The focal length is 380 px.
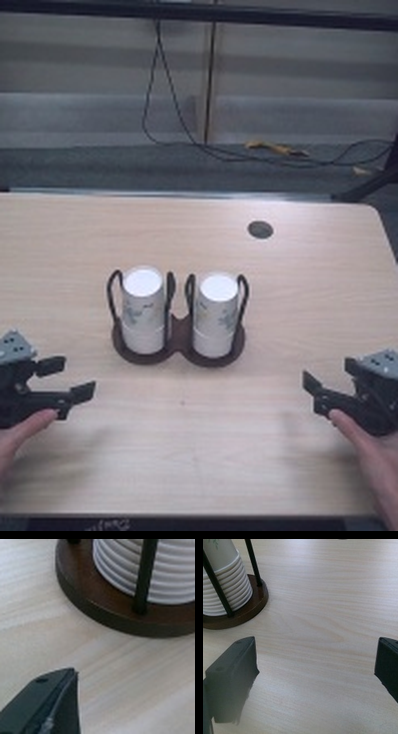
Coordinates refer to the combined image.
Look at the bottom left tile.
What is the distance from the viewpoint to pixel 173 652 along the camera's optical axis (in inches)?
7.50

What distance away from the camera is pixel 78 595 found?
0.20m

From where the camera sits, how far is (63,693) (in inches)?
3.52

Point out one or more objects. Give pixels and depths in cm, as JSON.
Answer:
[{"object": "holder", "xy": [149, 617], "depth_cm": 19.1}]

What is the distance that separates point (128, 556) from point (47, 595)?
4.9 cm

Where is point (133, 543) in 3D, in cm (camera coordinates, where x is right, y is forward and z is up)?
(1.8, 18.3, 4.4)

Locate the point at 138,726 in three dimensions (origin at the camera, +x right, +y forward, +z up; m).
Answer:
(0.018, 0.160, -0.039)

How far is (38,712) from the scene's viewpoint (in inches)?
3.11

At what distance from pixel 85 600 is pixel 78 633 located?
1.8 cm

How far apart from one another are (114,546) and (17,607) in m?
0.06

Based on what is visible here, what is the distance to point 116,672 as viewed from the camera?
178 millimetres

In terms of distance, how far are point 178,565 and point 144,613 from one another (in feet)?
0.10

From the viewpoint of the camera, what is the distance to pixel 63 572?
0.21 m

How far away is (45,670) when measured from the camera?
0.18 m

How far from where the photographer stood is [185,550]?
175 mm
